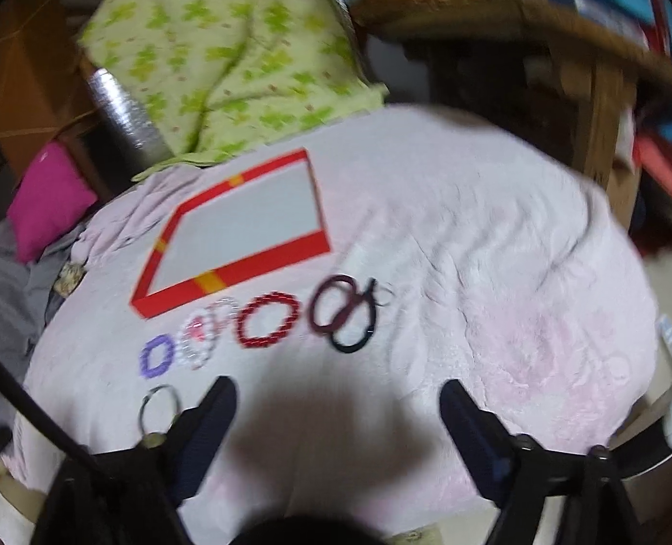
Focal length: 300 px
Pixel 422,342 and the shallow red box: which of them is farther from the lens?
The shallow red box.
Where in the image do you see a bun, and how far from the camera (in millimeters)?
Not in this picture.
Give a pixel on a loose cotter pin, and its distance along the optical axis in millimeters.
No loose cotter pin in this image.
Pixel 162,407 to pixel 424,290, how far?
272 mm.
